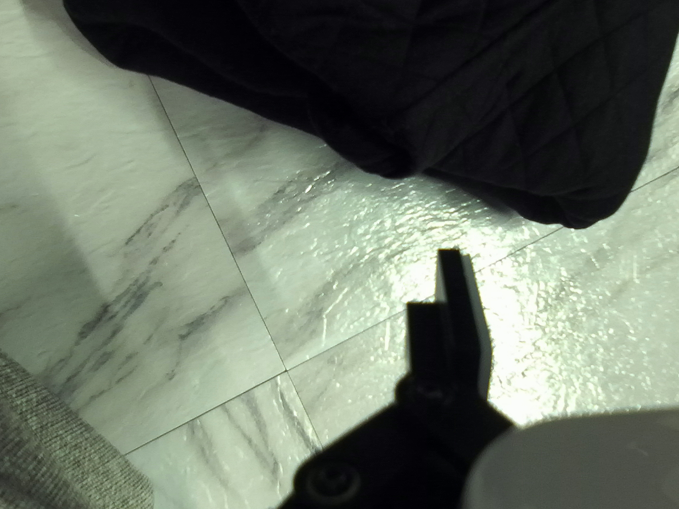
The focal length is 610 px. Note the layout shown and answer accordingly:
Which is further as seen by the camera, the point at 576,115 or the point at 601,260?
the point at 601,260

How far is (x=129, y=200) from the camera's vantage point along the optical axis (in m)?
0.261

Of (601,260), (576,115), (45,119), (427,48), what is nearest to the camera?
(427,48)

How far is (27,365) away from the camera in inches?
9.79

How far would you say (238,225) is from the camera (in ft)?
0.899

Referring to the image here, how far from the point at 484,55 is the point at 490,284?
135 mm

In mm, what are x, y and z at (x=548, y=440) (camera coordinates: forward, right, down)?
(71, 25, 22)

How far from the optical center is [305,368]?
281mm

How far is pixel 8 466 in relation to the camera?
0.156m

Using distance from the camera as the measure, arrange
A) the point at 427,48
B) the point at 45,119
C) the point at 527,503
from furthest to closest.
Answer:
the point at 45,119 > the point at 427,48 > the point at 527,503

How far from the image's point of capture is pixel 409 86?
196mm

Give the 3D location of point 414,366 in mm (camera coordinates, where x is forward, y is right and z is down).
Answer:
(109, 14, 20)

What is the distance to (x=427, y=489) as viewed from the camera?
100 millimetres

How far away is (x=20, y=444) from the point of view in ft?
0.544

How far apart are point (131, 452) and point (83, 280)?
7.4 cm

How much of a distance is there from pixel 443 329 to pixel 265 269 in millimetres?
167

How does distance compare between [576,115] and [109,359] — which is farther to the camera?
[109,359]

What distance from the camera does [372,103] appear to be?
0.632 ft

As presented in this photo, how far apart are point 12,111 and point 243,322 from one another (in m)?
0.122

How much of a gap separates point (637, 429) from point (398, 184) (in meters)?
0.232

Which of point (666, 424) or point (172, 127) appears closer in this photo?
point (666, 424)

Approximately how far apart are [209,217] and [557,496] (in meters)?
0.224

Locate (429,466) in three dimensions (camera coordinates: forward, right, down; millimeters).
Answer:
(96, 14, 34)
